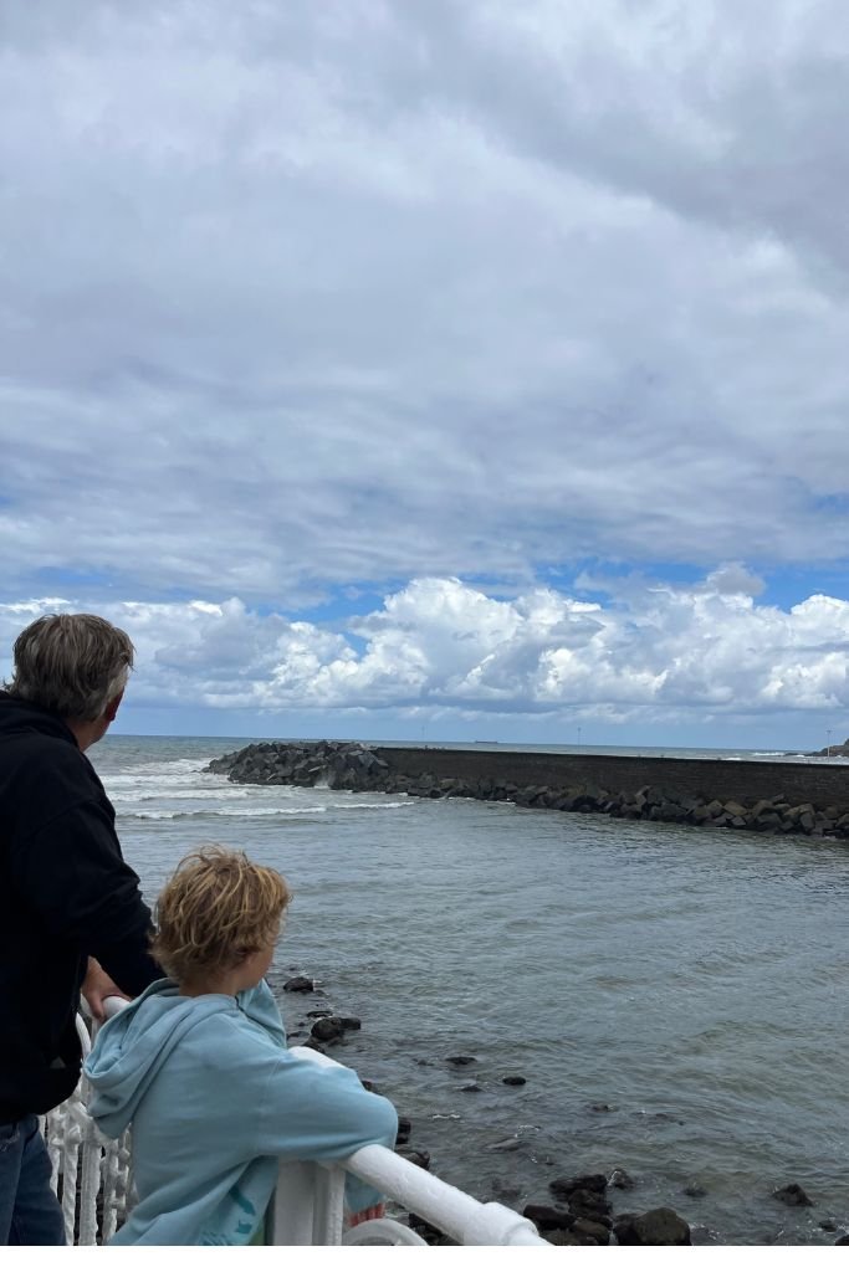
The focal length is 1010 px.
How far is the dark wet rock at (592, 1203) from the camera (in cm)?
510.2
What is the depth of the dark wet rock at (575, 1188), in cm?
534.0
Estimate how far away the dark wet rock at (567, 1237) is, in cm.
473.8
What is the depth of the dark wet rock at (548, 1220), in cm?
493.4
